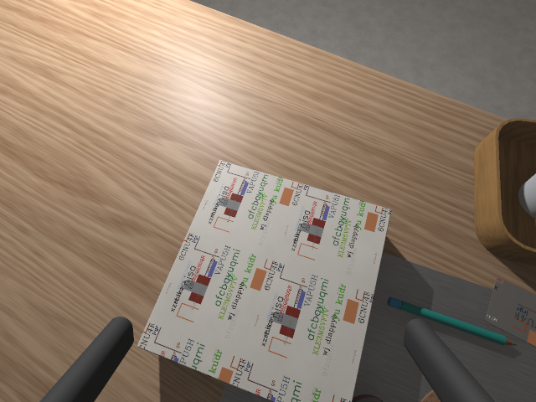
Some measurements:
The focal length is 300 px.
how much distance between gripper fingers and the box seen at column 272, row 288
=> The gap between the jaw tips and the box is about 8.0 inches.
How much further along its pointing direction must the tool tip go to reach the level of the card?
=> Measured along the approach axis, the fingertips are short of the card by 8.4 inches.
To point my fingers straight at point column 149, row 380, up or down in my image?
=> To be aimed dead at point column 149, row 380, I should move in my camera view down.
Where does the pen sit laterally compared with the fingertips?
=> The side-to-side move that centers the gripper on the pen is 7.7 inches right.
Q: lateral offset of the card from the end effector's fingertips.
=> Lining my fingers up with the card takes a sideways move of 10.7 inches right.
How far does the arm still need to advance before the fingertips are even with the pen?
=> The pen lies ahead of the gripper tips, along the gripper axis, by 7.9 inches.
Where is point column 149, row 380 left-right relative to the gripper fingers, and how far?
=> For the fingers to line up with point column 149, row 380, the hand should shift 5.1 inches left.
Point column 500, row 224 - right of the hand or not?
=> Yes
